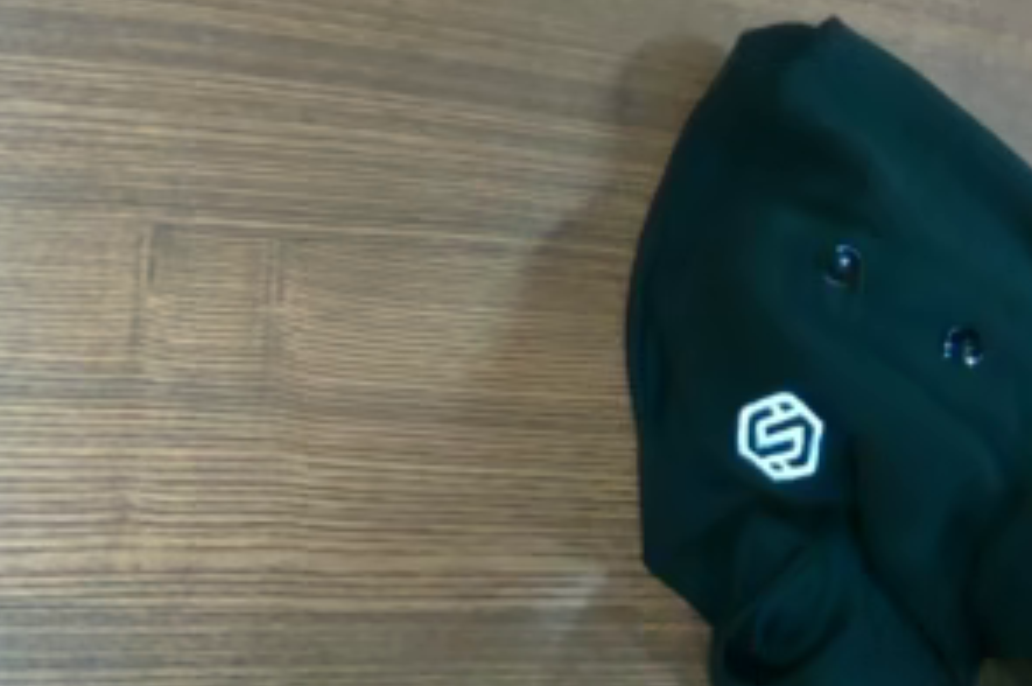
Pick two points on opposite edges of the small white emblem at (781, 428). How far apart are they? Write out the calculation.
Physical span ≈ 2.3 cm
Endpoints: (781, 393), (781, 481)
Apparent span = 481 - 393 = 88 px
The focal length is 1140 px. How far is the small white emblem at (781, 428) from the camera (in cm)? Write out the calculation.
Depth = focal length · physical span / apparent span = 1140 · 2.3 / 88 = 29.8 cm
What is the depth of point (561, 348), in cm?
34.4
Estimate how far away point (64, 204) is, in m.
0.30
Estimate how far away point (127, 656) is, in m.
0.29
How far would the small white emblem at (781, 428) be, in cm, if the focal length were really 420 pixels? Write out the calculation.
Depth = focal length · physical span / apparent span = 420 · 2.3 / 88 = 11.0 cm
